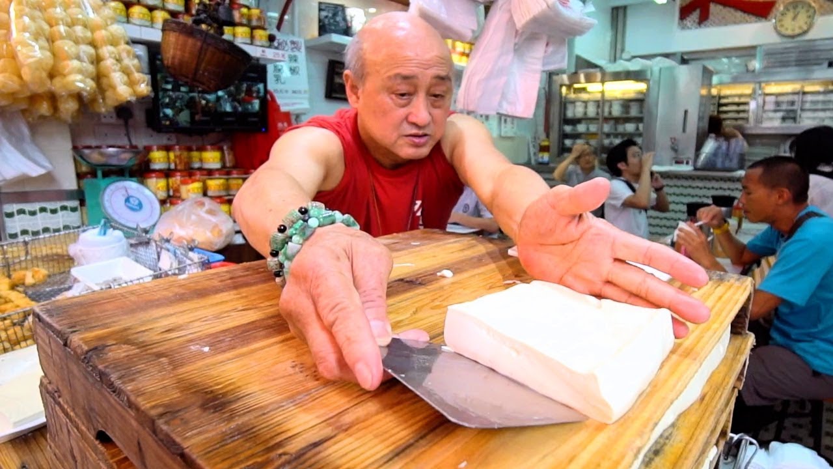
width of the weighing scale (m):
0.22
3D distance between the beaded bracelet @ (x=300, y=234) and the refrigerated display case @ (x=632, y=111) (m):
3.67
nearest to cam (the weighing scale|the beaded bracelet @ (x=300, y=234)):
beaded bracelet
